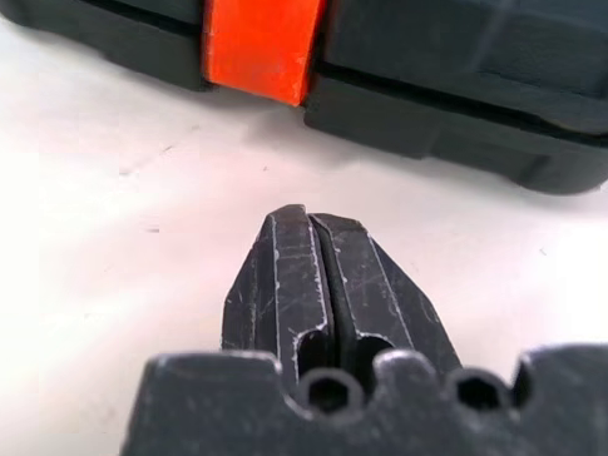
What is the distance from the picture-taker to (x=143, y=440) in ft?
0.144

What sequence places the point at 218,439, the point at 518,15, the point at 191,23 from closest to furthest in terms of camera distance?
the point at 218,439, the point at 518,15, the point at 191,23

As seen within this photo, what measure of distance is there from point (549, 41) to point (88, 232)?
4.61 inches

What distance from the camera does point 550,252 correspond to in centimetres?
14.1

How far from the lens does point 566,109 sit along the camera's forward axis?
11.8 centimetres

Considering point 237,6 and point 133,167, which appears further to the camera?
point 133,167

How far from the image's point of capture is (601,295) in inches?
5.34

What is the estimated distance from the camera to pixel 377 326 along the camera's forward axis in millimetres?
64

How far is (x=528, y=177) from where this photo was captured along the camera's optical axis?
143 millimetres

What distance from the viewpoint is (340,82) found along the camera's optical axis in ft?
0.411

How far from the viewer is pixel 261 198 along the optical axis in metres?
0.138

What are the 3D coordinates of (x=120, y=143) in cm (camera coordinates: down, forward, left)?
(-2.5, 14.1, 5.4)

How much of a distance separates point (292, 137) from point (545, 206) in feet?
0.256

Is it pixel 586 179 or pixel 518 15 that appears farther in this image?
pixel 586 179

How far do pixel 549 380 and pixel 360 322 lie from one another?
0.87 inches

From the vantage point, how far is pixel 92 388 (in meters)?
0.106

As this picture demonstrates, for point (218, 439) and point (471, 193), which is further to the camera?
point (471, 193)

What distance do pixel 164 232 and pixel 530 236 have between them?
0.101 meters

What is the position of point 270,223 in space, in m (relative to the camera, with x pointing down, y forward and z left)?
(-0.001, 0.080, 0.005)

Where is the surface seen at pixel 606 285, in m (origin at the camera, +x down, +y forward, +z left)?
(0.015, 0.138, -0.081)

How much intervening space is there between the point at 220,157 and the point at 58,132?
0.158 ft

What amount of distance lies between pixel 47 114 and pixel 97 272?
0.187 feet

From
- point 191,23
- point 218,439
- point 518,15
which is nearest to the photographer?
point 218,439
